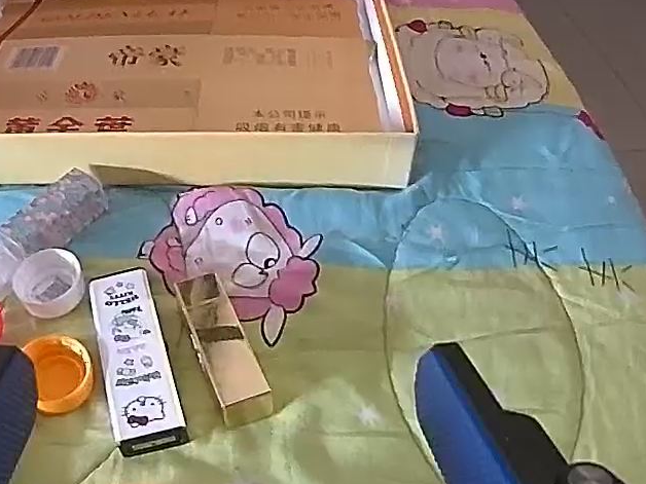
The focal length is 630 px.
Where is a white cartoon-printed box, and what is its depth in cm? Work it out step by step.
Position in the image: (142, 360)
Edge pixels: (102, 371), (168, 354)
Apparent size = √((168 − 102)² + (371 − 354)²) = 68 px
Actual size ≈ 2.5 cm
Depth = focal length × actual size / apparent size = 630 × 2.5 / 68 = 23.2 cm
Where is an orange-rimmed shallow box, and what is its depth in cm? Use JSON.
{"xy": [135, 168], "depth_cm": 30.4}
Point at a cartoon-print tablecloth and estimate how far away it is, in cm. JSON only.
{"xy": [495, 291], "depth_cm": 25.1}
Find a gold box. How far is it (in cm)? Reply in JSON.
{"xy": [227, 349], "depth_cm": 22.5}
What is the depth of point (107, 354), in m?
0.23
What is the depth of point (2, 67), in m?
0.40
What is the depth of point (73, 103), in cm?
36.5
